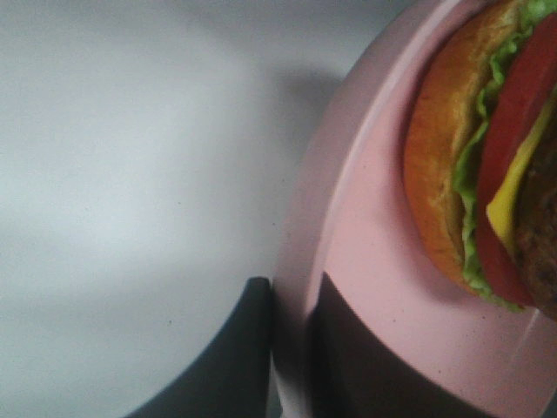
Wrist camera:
- Please identify which of the point at <475, 164> and the point at <193, 350> is nearest the camera.
- The point at <475, 164>
- So which is further, the point at <101, 375> or the point at <412, 97>?
- The point at <101, 375>
- What is the distance between the camera and the point at <5, 32>? Report lengths in millimeters.
- 145 millimeters
- Could you tell me how far apart the point at <5, 32> and the point at <361, 251> really are? Report lengths in millimeters.
- 139 millimeters
- Does the point at <13, 279> sit beyond the 64 millimeters mark from the camera? Write 1 for yes and 0 for no.
- 1
- Checking: how far is the point at <101, 375> from the point at <193, 350>? Report lengths in millimeters.
- 43 millimeters
- How far does the point at <361, 251> lie from the point of view of this shot? Report lengths in millimeters.
- 146 millimeters
